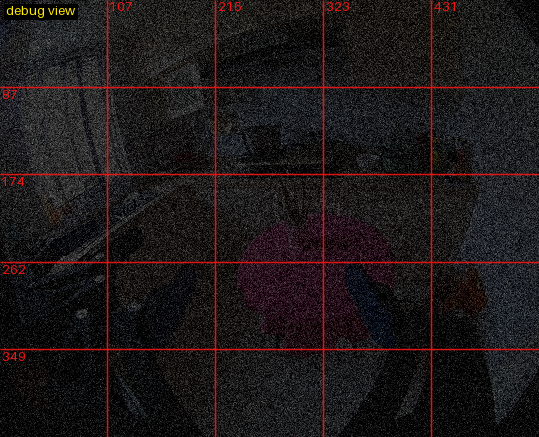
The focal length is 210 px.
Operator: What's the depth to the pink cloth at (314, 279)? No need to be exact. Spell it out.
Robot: twenty-five inches
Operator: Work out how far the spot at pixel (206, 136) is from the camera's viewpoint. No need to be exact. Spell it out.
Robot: seventy-six inches
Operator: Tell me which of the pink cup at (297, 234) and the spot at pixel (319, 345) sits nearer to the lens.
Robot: the spot at pixel (319, 345)
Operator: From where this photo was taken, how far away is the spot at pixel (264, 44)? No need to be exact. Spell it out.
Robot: thirty-nine inches
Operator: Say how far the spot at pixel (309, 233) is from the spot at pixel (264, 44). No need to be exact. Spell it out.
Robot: forty-five inches
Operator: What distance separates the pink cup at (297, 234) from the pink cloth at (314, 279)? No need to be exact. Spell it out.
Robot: seven inches
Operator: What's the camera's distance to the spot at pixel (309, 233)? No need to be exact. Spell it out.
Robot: thirty-four inches
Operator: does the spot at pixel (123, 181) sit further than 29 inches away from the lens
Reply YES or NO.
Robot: YES
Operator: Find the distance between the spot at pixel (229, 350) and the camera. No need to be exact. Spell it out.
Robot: forty-one inches
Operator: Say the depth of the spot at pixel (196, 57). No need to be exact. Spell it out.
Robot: forty-eight inches
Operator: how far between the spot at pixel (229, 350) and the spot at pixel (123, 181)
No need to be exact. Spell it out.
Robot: sixty-four inches
